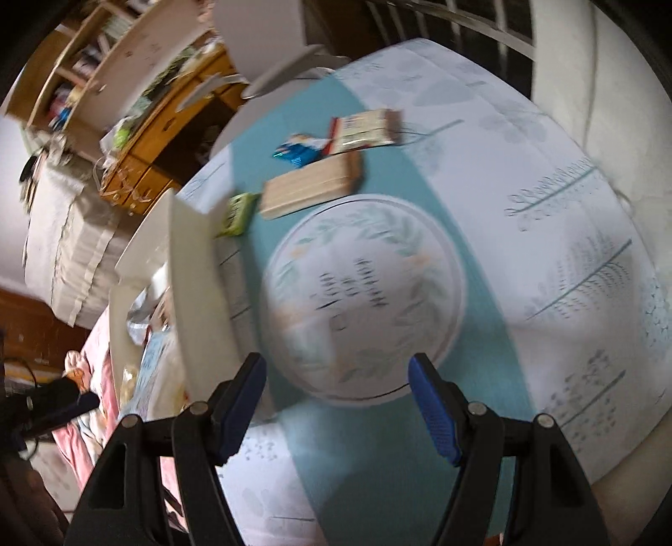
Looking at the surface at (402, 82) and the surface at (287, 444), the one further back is the surface at (402, 82).
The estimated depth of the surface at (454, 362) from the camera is 184mm.
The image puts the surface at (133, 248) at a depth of 329mm.
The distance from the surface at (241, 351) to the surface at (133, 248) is 279mm.
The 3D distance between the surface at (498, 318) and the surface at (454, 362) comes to 50mm.
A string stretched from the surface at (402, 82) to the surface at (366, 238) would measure 254mm.
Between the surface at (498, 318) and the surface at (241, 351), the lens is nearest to the surface at (498, 318).
